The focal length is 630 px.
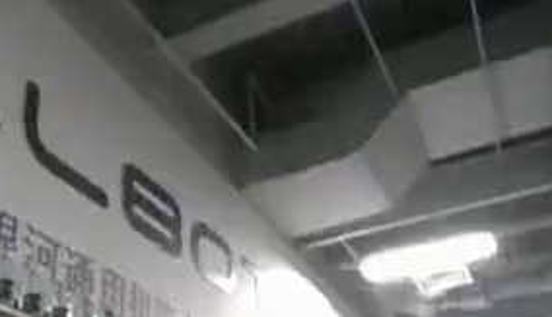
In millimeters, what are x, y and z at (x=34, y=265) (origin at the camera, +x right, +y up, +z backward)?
(-376, -165, -933)

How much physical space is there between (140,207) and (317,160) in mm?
676

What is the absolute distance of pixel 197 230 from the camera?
4.975 ft

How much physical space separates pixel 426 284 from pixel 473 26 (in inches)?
42.15

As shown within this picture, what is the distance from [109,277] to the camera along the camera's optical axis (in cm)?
110.9

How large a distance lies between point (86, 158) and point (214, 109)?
2.509 ft

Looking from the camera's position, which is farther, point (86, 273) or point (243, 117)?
point (243, 117)

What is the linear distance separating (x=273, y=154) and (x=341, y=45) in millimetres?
373

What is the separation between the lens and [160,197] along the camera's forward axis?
1.402 metres

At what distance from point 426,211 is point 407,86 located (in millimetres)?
522

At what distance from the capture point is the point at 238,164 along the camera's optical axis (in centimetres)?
193.1

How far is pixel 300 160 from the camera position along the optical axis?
1.858m

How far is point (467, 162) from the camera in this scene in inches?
87.32

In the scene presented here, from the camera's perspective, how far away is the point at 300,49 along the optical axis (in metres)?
1.896

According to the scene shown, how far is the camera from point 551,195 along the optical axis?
220.6 centimetres

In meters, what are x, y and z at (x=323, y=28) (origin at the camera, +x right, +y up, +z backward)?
(0.128, 0.365, -1.842)

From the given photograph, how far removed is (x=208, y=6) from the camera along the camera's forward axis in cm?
161.6

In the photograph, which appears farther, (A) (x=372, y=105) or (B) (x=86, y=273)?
(A) (x=372, y=105)

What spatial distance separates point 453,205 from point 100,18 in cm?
133.4

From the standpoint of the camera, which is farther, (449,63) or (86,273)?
(449,63)

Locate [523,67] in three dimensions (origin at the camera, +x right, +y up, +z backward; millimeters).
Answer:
(666, 245, -1829)
